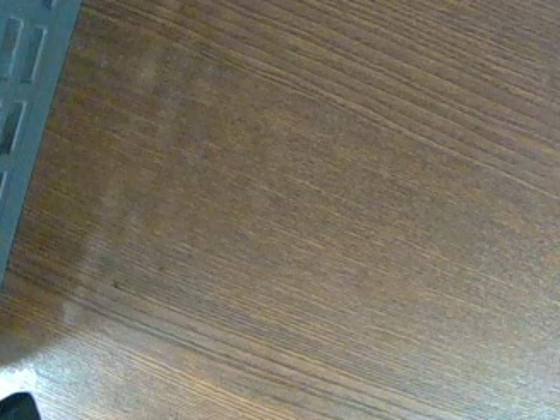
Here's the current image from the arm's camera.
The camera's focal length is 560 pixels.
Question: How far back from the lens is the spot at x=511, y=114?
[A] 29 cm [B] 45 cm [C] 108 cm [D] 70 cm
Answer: A

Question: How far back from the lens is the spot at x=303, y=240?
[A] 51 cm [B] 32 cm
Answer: B

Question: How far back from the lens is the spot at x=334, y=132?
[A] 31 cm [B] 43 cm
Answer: A

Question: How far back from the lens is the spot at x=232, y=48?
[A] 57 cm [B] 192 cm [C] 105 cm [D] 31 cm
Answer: D

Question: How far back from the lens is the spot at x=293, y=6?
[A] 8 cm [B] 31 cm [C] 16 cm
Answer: B

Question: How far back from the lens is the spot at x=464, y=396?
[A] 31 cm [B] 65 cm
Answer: A

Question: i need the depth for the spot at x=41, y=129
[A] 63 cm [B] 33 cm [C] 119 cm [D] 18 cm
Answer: B

